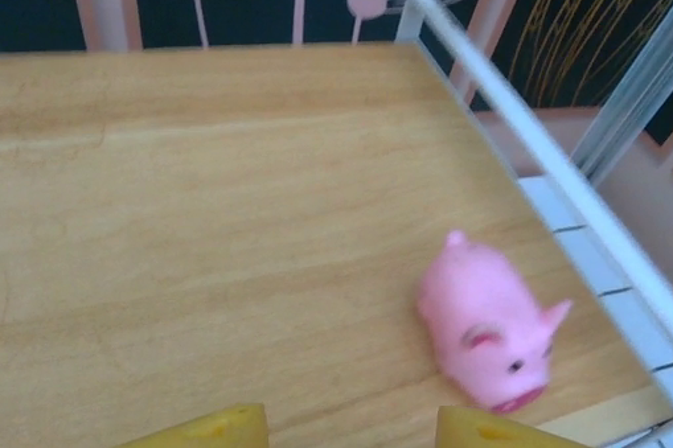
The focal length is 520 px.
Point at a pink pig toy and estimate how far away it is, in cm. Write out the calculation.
Pixel: (492, 329)
Edge pixels: (422, 281), (548, 369)
Span in the image = √((548 - 422)² + (369 - 281)²) = 154 px
Physical span ≈ 4.1 cm
Depth = focal length × physical span / span in the image = 520 × 4.1 / 154 = 13.8 cm
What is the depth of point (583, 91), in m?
0.650
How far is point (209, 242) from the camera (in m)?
0.165
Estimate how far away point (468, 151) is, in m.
0.217
